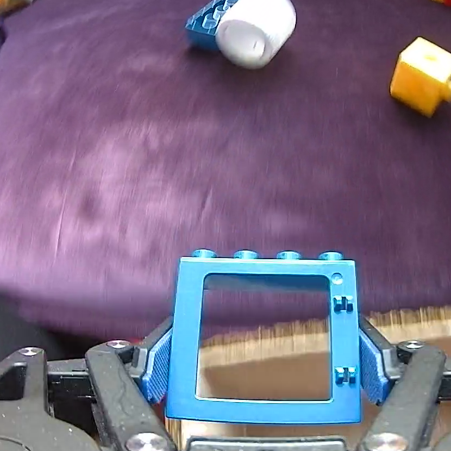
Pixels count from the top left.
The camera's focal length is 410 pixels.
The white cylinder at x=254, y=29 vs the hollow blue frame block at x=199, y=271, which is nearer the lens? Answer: hollow blue frame block
